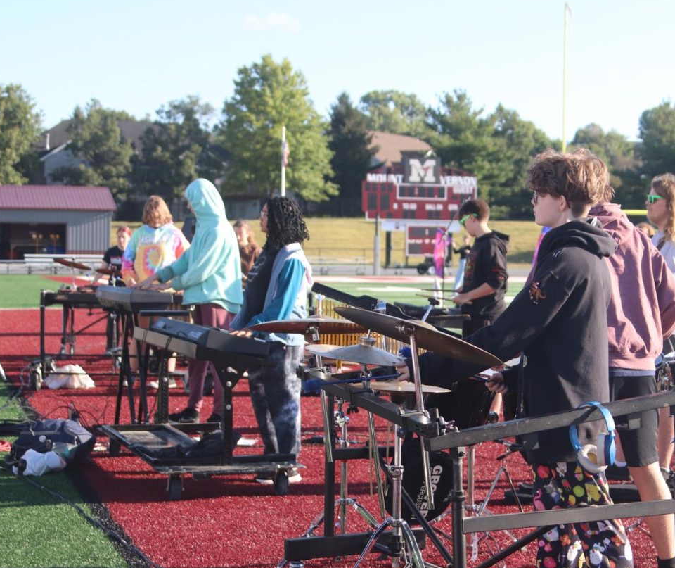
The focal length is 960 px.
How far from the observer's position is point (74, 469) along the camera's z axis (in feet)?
22.9

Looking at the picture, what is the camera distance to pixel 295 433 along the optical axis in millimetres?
6727

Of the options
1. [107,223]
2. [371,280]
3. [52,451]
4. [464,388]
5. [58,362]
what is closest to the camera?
[464,388]

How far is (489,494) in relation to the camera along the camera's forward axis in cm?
489

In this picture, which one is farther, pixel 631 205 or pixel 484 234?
pixel 631 205

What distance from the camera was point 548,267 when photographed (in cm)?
349

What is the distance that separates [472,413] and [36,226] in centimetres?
5764

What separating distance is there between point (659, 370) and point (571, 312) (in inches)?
71.4

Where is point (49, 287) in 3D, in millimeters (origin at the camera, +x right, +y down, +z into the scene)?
(-8986, 110, 29829)

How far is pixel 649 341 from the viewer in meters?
4.40

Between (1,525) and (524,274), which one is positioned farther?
(524,274)

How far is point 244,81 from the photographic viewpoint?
261ft

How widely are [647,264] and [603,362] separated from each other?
1086mm

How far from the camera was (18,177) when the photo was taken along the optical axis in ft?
252

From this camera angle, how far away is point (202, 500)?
20.7 feet

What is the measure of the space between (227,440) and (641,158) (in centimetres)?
7170

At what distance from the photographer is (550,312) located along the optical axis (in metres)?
3.43

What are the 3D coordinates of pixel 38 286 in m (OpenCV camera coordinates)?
(-9.99, 0.09, 31.91)

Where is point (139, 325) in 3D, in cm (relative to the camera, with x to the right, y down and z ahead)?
(-207, 43, 1000)

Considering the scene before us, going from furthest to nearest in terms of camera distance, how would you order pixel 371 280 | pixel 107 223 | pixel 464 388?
pixel 107 223 → pixel 371 280 → pixel 464 388

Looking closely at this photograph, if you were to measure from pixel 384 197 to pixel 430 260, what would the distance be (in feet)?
16.5

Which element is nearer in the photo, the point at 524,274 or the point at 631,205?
the point at 524,274

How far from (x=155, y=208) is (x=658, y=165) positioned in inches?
2536
